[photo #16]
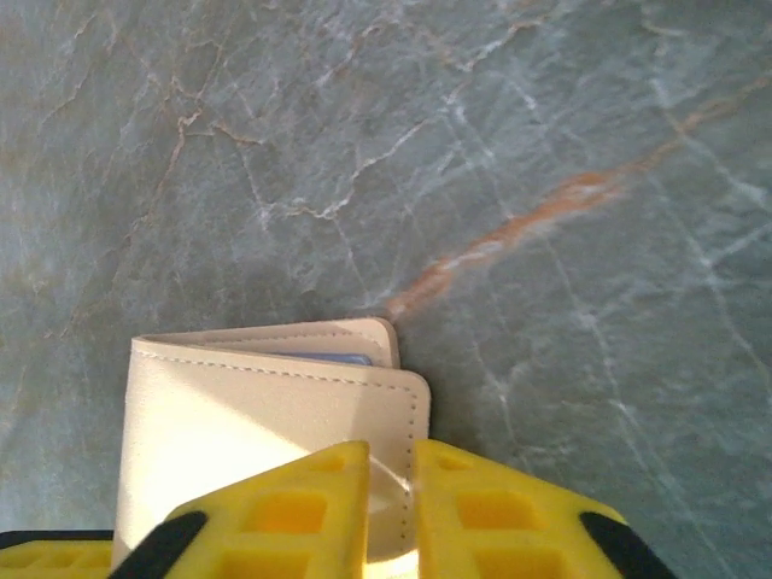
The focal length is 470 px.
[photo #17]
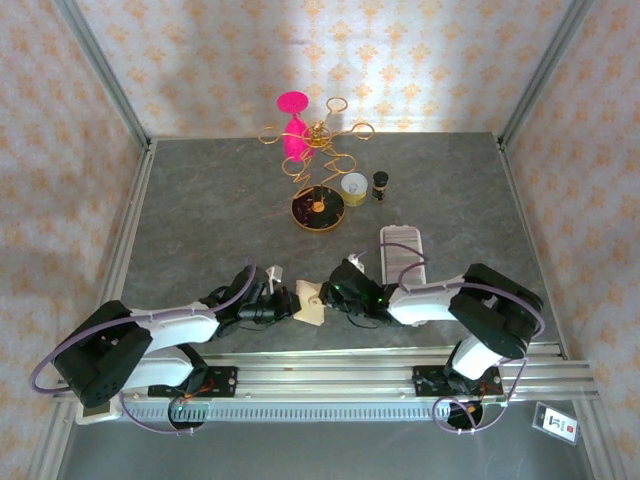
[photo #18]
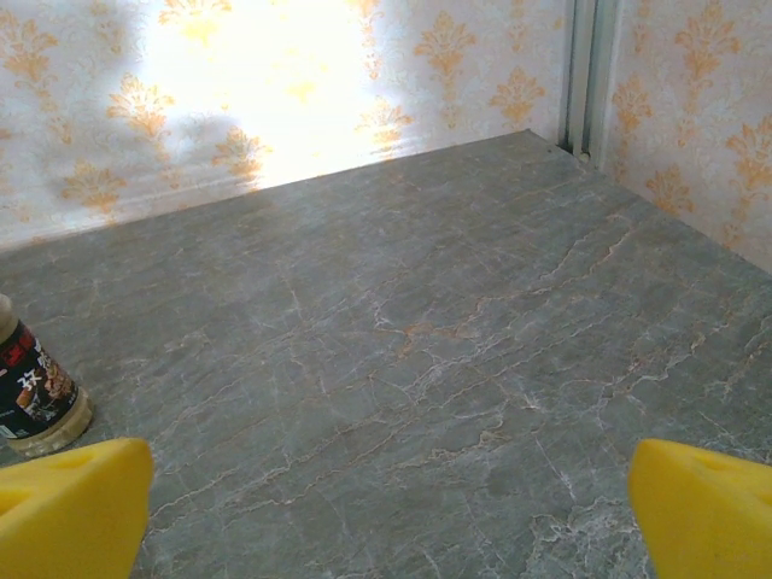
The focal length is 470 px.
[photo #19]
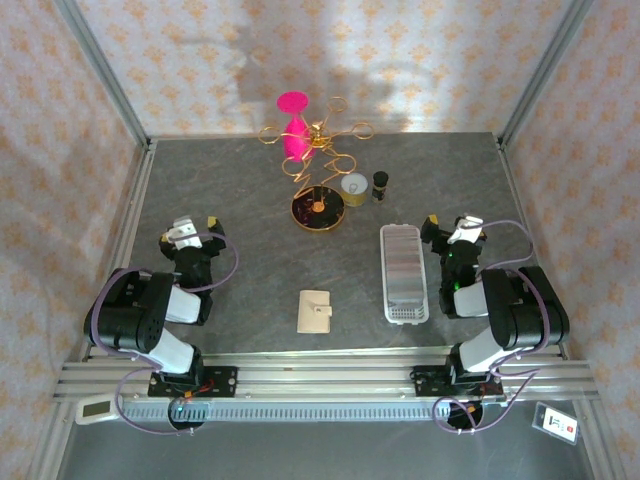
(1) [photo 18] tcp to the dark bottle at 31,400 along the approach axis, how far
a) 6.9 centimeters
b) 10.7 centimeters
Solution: b
